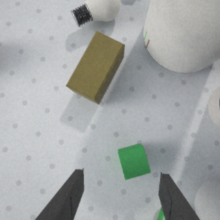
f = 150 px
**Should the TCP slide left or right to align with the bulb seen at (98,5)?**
To center on the bulb seen at (98,5), the arm must translate left.

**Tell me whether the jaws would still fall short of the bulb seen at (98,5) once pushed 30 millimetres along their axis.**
yep

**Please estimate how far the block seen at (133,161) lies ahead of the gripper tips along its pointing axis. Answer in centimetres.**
To be level with the block seen at (133,161), the gripper must still advance 1.6 centimetres.

